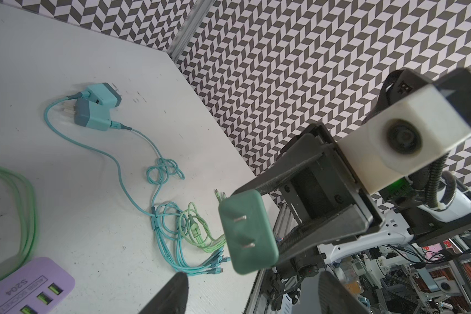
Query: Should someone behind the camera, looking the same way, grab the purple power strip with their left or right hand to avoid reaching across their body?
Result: Left.
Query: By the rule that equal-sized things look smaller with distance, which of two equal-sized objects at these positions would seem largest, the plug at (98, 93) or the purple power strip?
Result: The purple power strip.
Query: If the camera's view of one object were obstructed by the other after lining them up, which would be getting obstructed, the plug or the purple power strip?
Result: The plug.
